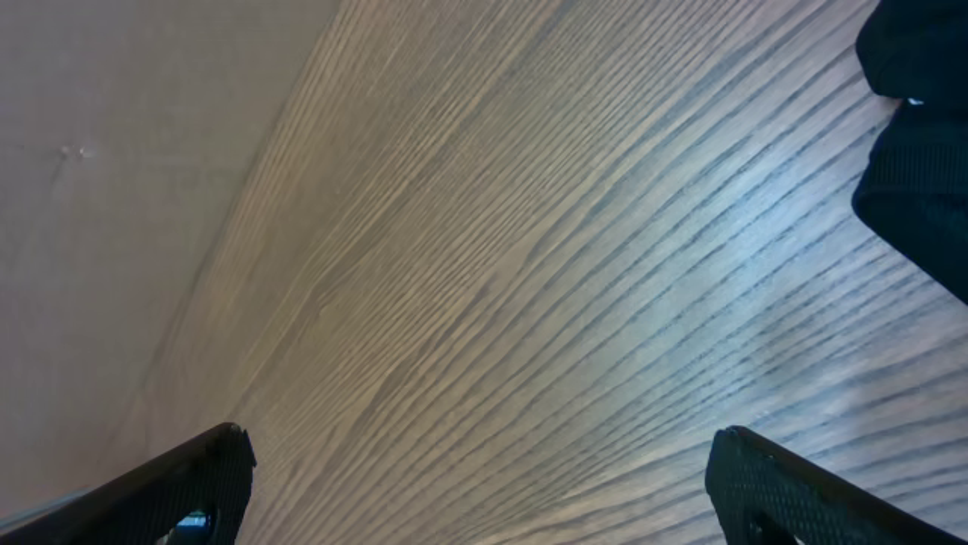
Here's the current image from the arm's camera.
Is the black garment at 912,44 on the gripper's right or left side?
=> Right
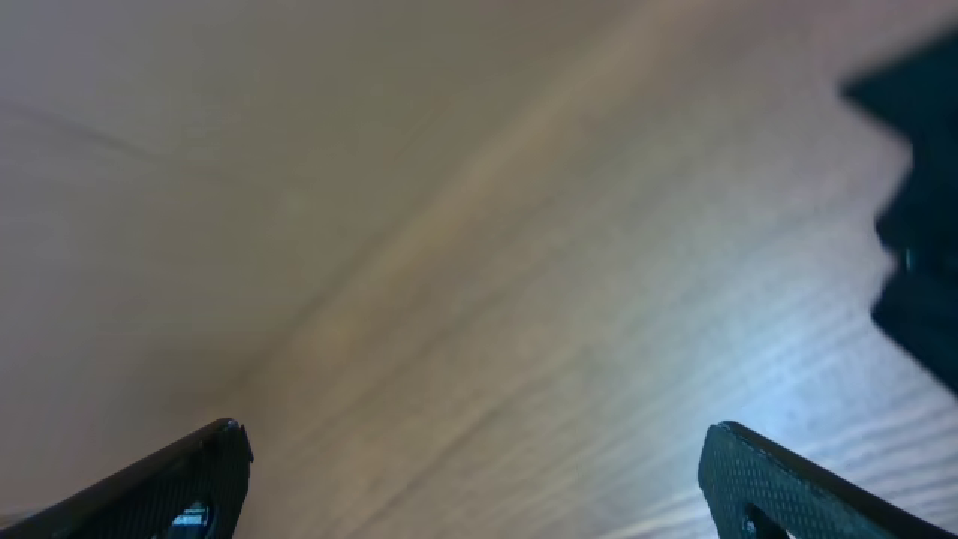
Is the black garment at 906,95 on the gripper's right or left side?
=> Right
